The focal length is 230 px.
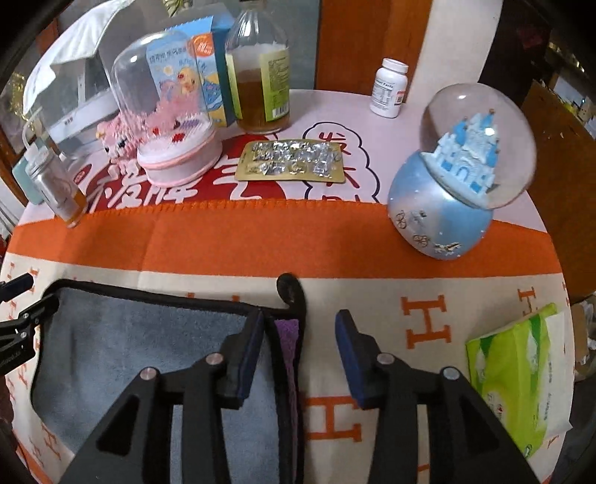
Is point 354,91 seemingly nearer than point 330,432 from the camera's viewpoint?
No

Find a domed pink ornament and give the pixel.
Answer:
(171, 130)

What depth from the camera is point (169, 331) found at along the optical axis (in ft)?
0.47

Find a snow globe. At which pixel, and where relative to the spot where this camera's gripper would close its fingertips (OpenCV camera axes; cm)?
(458,179), offset (11.7, -9.3, 0.3)

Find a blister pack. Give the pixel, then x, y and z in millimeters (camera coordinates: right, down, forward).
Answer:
(291, 160), at (-9, -105, 237)

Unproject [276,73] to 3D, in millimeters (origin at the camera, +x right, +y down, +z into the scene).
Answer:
(-25, -202, 192)

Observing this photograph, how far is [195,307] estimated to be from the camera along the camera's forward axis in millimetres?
149

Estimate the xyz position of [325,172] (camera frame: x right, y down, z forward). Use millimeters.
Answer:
(28, -88, 229)

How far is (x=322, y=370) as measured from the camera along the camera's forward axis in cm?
14.7

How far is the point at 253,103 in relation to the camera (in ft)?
0.73

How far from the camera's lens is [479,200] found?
13.0 centimetres

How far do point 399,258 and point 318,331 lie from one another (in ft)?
0.32

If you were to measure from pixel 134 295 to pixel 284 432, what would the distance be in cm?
15.7

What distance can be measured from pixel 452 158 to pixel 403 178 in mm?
47

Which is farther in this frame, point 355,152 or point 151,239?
point 355,152

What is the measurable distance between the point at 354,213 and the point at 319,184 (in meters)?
0.05

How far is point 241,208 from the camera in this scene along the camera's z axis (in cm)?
20.9

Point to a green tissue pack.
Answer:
(518, 376)

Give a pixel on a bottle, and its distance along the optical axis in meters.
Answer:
[261, 75], 0.188 meters

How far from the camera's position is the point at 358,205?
0.21 m

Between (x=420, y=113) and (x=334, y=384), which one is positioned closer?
(x=334, y=384)

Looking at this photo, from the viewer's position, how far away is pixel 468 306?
0.17m
